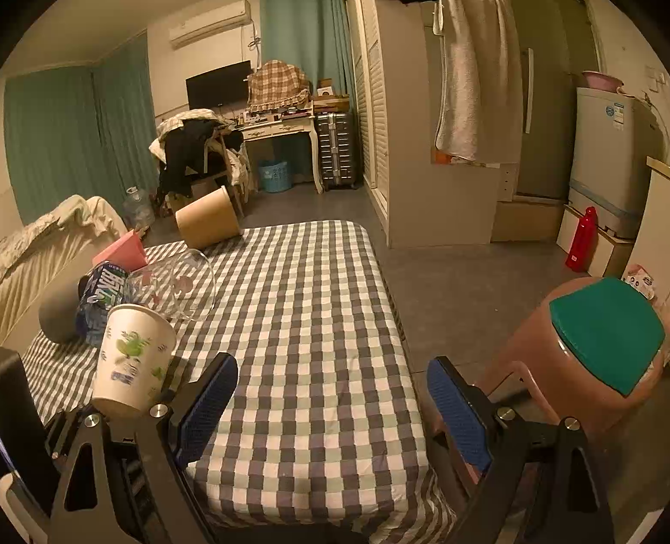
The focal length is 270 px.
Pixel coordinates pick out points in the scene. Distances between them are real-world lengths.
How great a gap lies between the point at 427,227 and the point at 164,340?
128.8 cm

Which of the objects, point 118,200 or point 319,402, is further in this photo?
point 118,200

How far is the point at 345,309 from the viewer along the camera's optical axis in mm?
247

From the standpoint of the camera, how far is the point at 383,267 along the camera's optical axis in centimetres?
122.3

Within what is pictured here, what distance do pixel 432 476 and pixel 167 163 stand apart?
6.070 ft

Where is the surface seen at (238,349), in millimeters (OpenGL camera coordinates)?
(-84, -67, -213)

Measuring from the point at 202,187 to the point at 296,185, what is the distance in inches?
36.38

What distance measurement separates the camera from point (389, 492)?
0.110m

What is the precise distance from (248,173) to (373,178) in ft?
4.097

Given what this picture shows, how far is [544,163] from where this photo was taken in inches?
42.37

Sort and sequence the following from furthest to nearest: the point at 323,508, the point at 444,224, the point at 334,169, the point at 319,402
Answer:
the point at 334,169 → the point at 444,224 → the point at 319,402 → the point at 323,508

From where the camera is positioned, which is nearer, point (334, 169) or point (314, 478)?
point (314, 478)

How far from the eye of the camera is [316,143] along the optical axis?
6.684 feet

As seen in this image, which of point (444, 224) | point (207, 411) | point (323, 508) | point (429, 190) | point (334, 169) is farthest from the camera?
point (334, 169)

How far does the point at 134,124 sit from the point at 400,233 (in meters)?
3.301

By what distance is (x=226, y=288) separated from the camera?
29.4 cm

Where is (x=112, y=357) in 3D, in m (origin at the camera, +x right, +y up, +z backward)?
(-0.155, -0.057, -0.128)

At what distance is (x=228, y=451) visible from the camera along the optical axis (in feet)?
0.438

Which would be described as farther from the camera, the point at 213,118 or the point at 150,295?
the point at 213,118

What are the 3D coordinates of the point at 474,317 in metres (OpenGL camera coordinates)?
(0.529, -0.168, -0.898)

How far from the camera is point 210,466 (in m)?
0.122

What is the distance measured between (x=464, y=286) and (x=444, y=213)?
15.67 inches

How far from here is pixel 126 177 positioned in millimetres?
2481
